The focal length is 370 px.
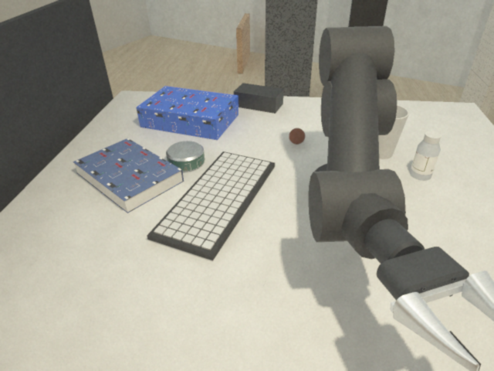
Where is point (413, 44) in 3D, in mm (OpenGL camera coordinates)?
(1405, 1190, -3160)

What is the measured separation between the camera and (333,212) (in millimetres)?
464

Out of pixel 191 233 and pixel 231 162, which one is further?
pixel 231 162

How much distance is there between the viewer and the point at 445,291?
1.191ft

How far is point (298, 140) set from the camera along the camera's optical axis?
896 mm

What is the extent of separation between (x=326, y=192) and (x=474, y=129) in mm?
712

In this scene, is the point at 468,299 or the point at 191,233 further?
the point at 191,233

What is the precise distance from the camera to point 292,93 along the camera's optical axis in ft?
9.75

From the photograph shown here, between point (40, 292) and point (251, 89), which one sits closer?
point (40, 292)

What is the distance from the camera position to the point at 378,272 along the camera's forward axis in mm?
395

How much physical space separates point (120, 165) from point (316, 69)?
3.08 m

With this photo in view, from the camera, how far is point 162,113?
0.95 meters

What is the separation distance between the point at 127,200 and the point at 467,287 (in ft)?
1.86

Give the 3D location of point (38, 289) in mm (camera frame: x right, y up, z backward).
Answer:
(-323, -161, -581)

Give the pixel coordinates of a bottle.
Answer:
(426, 156)

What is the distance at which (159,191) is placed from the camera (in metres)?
0.76

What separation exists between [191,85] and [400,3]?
1855mm

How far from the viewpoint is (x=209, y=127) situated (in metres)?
0.93

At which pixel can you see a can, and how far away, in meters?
[186, 155], 0.820 meters
